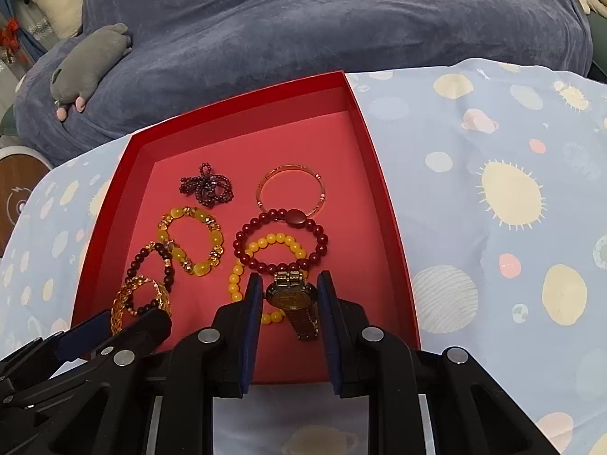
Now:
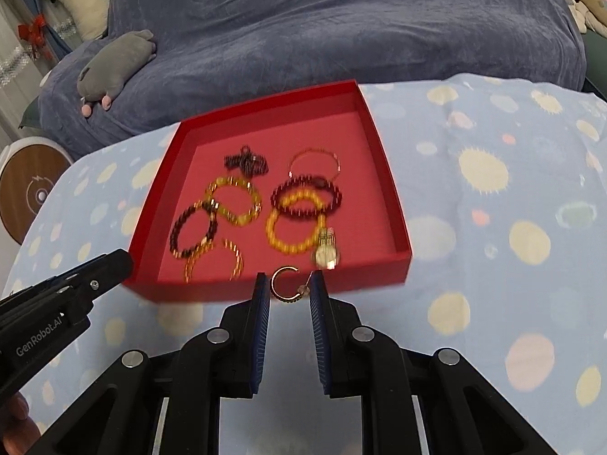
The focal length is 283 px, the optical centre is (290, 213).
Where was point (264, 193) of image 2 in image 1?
[227, 231]
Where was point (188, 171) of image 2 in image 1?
[144, 196]
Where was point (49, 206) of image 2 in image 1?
[20, 229]
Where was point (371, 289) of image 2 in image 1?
hidden
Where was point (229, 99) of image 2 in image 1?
[206, 92]
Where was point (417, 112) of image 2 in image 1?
[424, 110]
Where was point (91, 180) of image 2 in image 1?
[55, 201]
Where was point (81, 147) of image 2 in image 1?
[60, 153]
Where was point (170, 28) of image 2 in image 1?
[145, 19]
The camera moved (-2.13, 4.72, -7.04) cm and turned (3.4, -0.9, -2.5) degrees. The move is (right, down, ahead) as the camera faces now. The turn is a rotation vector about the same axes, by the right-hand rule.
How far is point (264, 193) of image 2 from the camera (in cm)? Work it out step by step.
Match in image 1: (227, 231)
Lens distortion: small
With the camera's turn undone = (227, 231) rotated by (-3.4, 0.9, 2.5) degrees = (230, 245)
Shift in y = 245 - 193 = 52 px
Pixels from centre = 245 - 213 = 32 px
Depth = (focal length × move down - pixels from centre × move ahead) / shift = (283 × 4.72 - 32 × (-7.04)) / 52 = (1335.76 - (-225.28)) / 52 = 1561.04 / 52 = 30.0 cm
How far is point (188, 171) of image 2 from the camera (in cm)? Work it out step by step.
Match in image 1: (144, 196)
Lens distortion: too large to triangulate
Depth ≈ 35.9 cm
